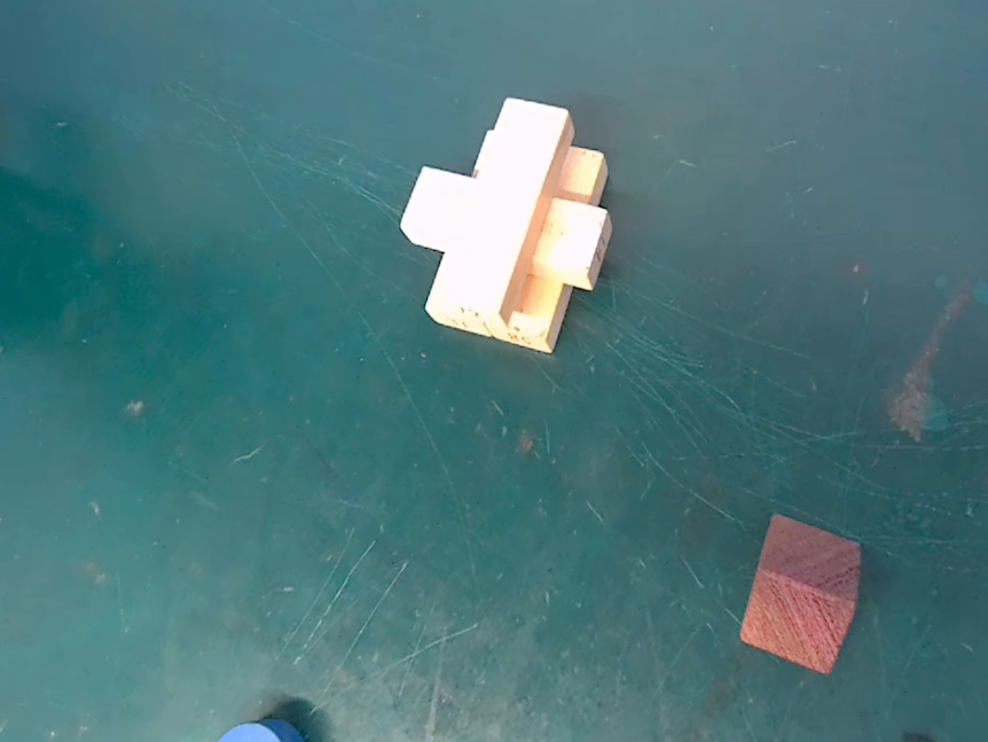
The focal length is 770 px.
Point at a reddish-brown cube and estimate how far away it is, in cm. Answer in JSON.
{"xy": [801, 593], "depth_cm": 23.6}
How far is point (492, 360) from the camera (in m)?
0.296
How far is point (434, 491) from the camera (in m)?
0.285
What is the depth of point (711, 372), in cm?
28.0
